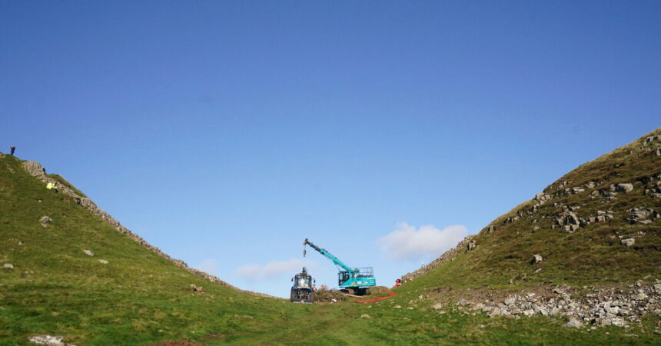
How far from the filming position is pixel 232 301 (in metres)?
52.4

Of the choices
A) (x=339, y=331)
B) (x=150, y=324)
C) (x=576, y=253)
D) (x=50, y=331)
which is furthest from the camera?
(x=576, y=253)

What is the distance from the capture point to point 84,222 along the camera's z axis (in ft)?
237

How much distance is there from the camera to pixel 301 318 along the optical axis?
161ft

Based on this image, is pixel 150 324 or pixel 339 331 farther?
pixel 339 331

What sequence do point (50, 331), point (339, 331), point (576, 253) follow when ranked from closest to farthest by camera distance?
point (50, 331)
point (339, 331)
point (576, 253)

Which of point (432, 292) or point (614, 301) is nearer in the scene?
point (614, 301)

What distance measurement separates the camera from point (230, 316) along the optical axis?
42812mm

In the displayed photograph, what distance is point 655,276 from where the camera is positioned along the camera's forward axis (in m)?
43.5

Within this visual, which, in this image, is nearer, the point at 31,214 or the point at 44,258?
the point at 44,258

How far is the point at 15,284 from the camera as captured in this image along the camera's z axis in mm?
40062

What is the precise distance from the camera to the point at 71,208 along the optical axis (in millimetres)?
74875

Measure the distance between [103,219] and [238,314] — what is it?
46920mm

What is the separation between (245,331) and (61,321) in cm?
1435

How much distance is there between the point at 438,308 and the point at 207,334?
1099 inches

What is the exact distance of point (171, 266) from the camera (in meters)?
72.2

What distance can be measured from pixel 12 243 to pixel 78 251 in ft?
25.2

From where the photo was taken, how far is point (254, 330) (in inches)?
1561

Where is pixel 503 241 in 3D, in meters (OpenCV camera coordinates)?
(31.69, 12.49, 79.62)

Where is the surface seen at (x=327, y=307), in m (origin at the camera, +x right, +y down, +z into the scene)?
(-0.39, 19.54, 63.16)

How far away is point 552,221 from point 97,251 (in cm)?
7230

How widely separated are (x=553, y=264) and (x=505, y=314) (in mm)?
19990

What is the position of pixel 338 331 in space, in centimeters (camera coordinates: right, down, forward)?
(76, 1498, 4094)
